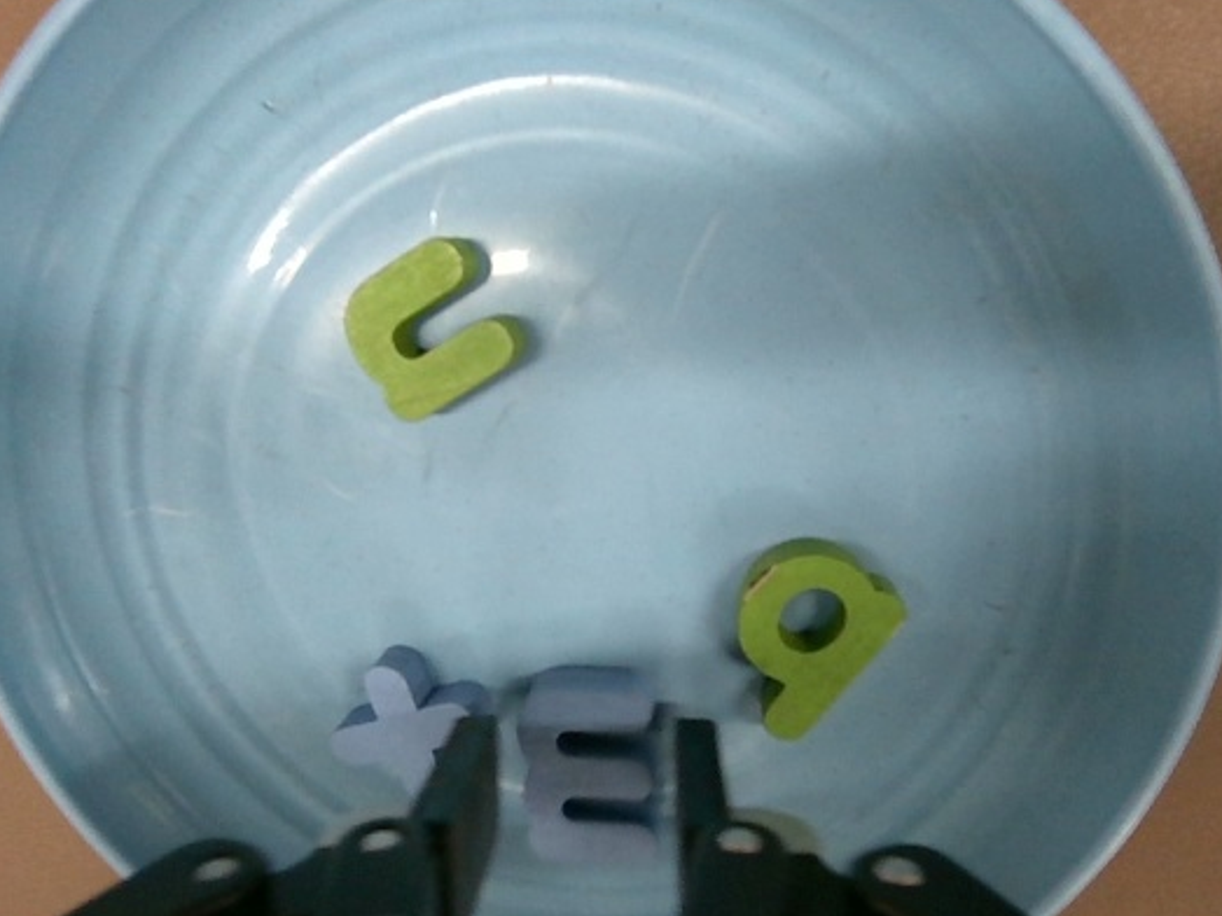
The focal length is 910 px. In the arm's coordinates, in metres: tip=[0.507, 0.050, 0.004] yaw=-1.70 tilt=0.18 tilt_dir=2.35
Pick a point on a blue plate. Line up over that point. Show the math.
Blue plate: at (842, 234)
Where the gripper would land: (581, 803)
Offset right in the image ≈ 0.045 m
Offset up in the image ≈ 0.100 m
Image right, in the arm's axes = (cos(yaw), sin(yaw)) = (cos(-1.70), sin(-1.70)) = (-0.129, -0.992)
Image up, in the arm's axes = (-sin(yaw), cos(yaw)) = (0.992, -0.129)
Move = offset right · image right + offset up · image up = 0.045 · (-0.129, -0.992) + 0.100 · (0.992, -0.129) = (0.093, -0.058) m
Goal = tip + move = (0.507, 0.050) + (0.093, -0.058) = (0.600, -0.008) m
Distance to move = √(0.093² + (-0.058)²) = 0.110 m
Lined up before moving (within 0.02 m)? 0.110 ≥ 0.02, so no
